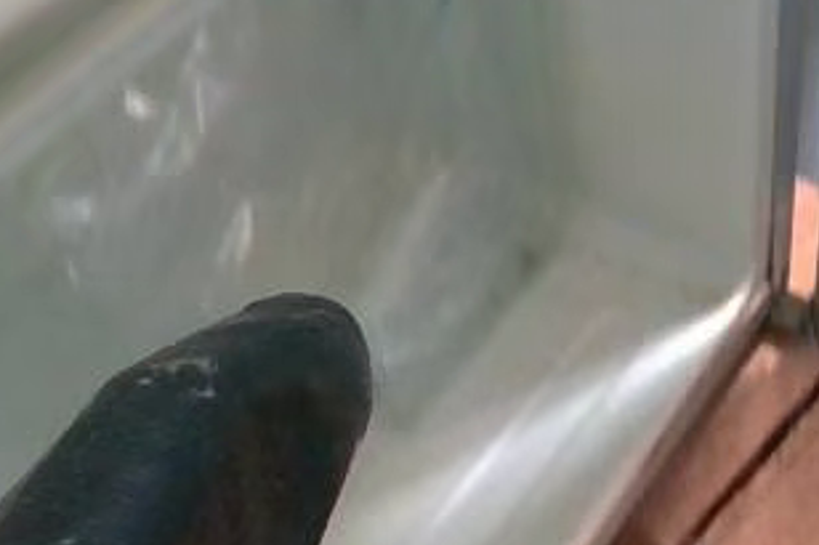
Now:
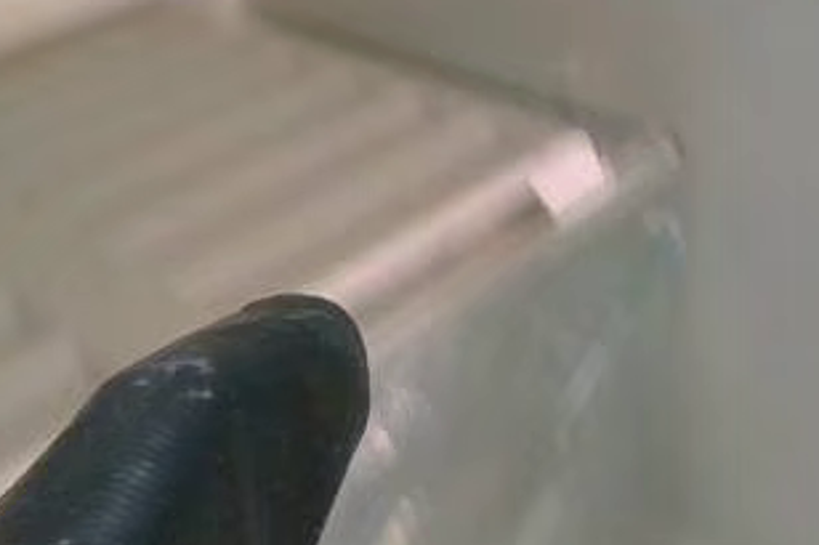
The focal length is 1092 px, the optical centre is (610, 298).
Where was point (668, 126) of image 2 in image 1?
out of view
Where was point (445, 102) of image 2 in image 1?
out of view
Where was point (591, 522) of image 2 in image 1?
[474, 204]
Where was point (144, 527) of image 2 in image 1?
on the gripper
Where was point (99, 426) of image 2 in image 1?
on the gripper
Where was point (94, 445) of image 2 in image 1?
on the gripper
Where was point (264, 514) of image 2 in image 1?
on the gripper
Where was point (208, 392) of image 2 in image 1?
on the gripper
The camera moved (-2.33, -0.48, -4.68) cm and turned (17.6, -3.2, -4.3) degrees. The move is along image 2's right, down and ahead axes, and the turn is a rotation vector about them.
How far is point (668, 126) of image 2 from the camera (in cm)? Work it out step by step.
In image 1: out of view, so can't triangulate
Depth by eye ≈ 37.8 cm
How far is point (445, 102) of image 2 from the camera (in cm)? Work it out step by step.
In image 1: out of view, so can't triangulate
Depth by eye ≈ 39.7 cm
